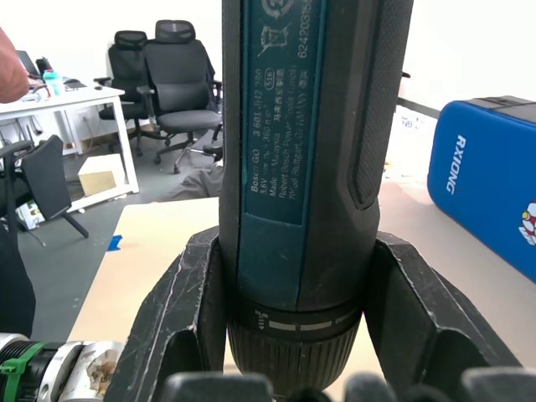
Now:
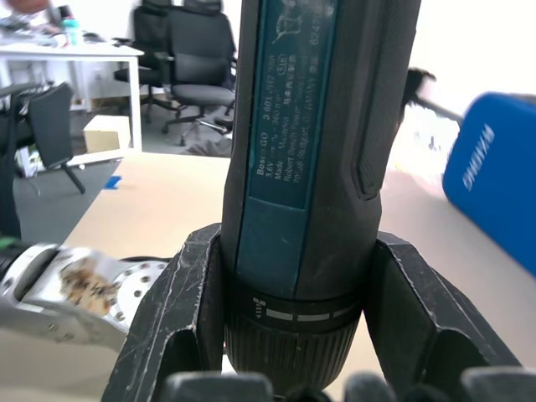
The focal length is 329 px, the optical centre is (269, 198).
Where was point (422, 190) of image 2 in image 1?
[409, 197]
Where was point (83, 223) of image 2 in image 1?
[93, 290]
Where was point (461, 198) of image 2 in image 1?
[446, 202]
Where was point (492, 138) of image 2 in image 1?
[464, 144]
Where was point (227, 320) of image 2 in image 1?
on the gripper
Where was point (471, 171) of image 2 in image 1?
[450, 176]
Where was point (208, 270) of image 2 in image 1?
on the gripper
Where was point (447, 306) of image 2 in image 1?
on the gripper
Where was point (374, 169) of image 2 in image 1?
on the gripper
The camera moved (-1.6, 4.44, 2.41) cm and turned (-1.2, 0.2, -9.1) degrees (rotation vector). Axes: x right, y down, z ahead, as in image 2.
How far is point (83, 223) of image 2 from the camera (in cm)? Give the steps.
Match in image 1: (93, 290)
Lens distortion: small
With the camera's turn undone = (93, 290) rotated by (1.2, -0.2, 9.1) degrees = (81, 254)
Disparity in y = 254 - 223 = 31 px
Pixels from centre = 254 - 198 = 56 px
Depth = (focal length * move down - pixels from centre * move ahead) / disparity = (329 * 4.44 - 56 * 2.41) / 31 = (1460.76 - 134.96) / 31 = 1325.8 / 31 = 42.8 cm
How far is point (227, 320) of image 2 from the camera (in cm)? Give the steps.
Match in image 1: it moves with the camera, so can't triangulate
Estimated depth ~ 8.3 cm
